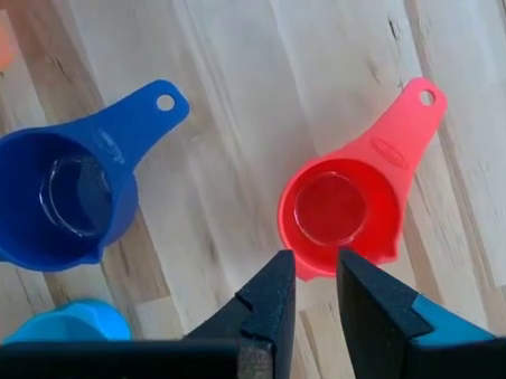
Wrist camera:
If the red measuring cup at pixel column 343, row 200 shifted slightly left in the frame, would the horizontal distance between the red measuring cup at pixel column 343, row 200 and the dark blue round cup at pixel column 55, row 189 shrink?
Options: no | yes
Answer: yes
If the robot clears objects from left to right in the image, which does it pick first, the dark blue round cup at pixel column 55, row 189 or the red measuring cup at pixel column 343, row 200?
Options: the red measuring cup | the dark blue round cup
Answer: the dark blue round cup
